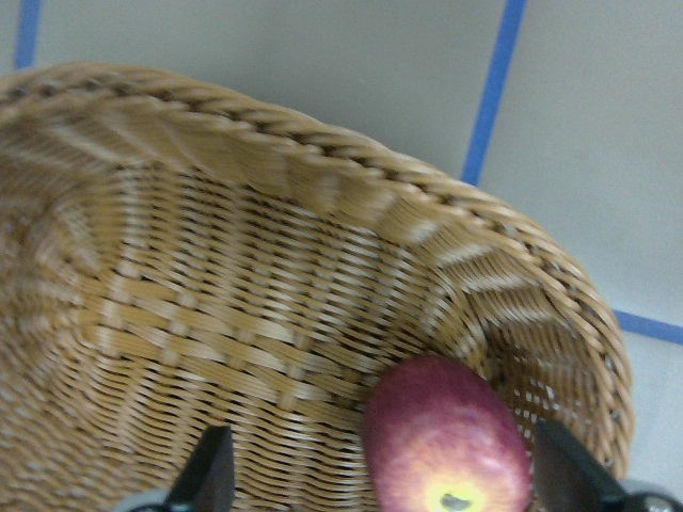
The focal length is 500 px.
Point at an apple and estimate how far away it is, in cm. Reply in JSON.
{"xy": [444, 450], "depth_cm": 21.6}
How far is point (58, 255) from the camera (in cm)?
25.6
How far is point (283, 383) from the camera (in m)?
0.26
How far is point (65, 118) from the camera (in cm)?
19.9
